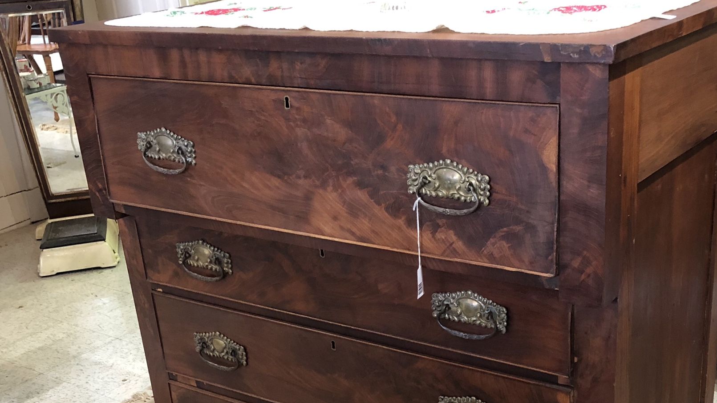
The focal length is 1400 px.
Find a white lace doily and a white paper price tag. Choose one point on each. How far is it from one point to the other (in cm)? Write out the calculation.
White lace doily: at (423, 13), depth ≈ 238.1 cm
White paper price tag: at (419, 248), depth ≈ 230.5 cm
Gap across the image ≈ 40.6 cm
Depth gap = 238.1 − 230.5 = 7.6 cm
Straight-line distance = √(gap across the image² + depth gap²) = √(40.6² + 7.6²) = 41.3 cm
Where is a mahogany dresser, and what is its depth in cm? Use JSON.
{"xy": [497, 326], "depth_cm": 232.3}
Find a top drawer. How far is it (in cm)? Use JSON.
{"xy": [341, 165], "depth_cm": 233.8}
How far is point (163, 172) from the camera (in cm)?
259.8
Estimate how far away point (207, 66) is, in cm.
243.9
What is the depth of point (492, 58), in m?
2.106
